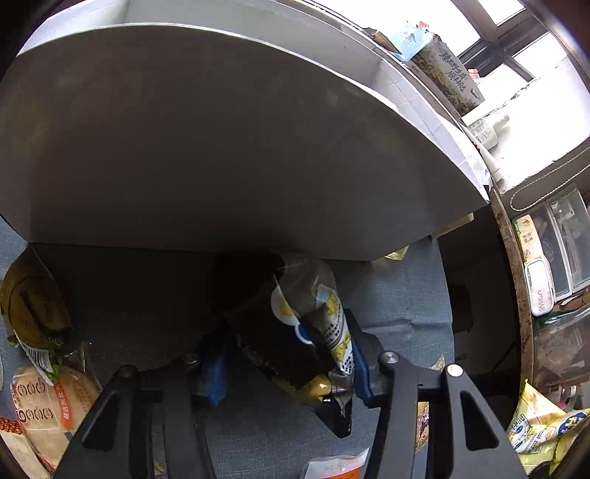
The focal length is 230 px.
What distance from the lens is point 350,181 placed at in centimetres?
8.0

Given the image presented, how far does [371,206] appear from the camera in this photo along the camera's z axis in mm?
99

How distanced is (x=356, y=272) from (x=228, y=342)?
127mm

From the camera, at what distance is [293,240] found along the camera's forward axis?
0.425 ft

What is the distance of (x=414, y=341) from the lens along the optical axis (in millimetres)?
196

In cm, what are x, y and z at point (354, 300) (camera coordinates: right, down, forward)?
(5.1, 3.6, 17.6)

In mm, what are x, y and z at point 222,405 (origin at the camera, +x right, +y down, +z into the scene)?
(-39, 86, 104)

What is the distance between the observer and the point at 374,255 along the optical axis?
180mm

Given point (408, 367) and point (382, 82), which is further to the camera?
point (382, 82)

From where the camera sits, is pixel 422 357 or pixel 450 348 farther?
pixel 450 348

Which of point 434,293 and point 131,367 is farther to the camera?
point 434,293

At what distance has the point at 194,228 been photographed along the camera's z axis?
0.101m

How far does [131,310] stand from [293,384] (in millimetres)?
93

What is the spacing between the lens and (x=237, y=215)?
0.313 feet

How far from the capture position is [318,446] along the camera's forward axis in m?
0.117

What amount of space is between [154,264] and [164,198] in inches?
2.26

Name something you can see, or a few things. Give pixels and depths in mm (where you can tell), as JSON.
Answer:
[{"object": "white box", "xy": [221, 147], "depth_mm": 57}, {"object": "yellow-green packet", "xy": [33, 306]}]

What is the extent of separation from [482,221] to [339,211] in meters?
0.723
